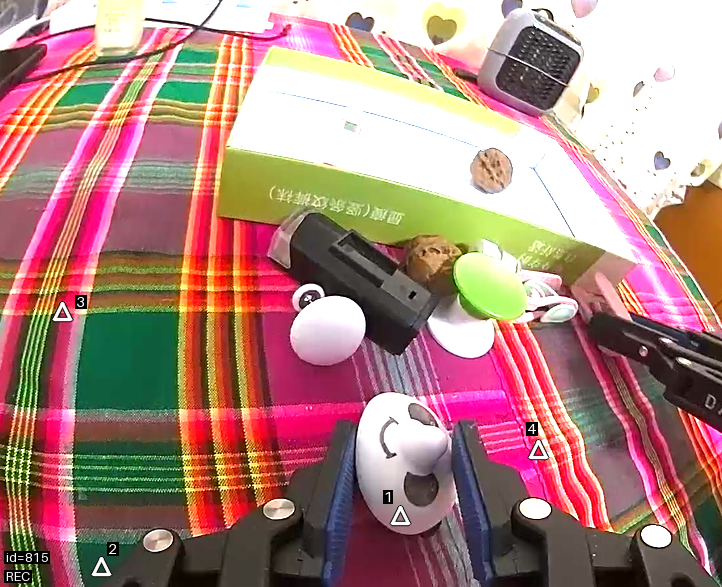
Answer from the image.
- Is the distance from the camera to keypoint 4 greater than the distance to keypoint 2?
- Yes
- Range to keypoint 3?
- 119 mm
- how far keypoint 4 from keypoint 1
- 75 mm
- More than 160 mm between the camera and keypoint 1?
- No
